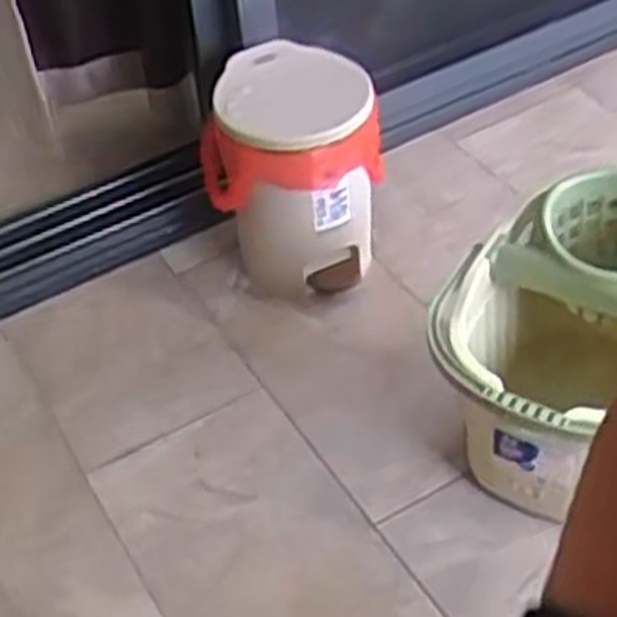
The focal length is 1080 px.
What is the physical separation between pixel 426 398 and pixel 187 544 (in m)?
0.429

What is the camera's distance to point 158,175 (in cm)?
201.9

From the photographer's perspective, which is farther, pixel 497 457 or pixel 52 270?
pixel 52 270

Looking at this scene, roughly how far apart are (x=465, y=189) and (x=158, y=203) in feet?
1.860

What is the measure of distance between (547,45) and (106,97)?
903 mm

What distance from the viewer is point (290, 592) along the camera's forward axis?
1.485 metres

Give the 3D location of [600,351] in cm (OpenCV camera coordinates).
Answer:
(46.0, 6.7, 171.2)

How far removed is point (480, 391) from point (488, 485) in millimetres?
293

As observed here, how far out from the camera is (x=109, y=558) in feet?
5.030

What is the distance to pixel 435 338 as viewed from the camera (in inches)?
55.52

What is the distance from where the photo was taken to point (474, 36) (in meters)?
2.078

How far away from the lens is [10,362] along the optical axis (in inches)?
70.78

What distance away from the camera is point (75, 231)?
1927mm

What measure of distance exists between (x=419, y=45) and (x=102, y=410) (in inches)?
34.89

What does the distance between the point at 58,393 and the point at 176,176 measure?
49.6 centimetres

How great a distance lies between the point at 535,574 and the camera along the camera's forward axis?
1.469m

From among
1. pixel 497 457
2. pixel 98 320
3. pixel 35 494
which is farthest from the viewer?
pixel 98 320

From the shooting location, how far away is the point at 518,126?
2221mm

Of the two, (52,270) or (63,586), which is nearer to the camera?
(63,586)

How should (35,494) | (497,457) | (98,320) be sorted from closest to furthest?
(497,457)
(35,494)
(98,320)

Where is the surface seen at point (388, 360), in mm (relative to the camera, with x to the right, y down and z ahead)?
(130, 85, 1757)

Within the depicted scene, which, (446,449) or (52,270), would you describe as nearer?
(446,449)

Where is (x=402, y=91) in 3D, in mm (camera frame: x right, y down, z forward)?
(179, -414, 2065)
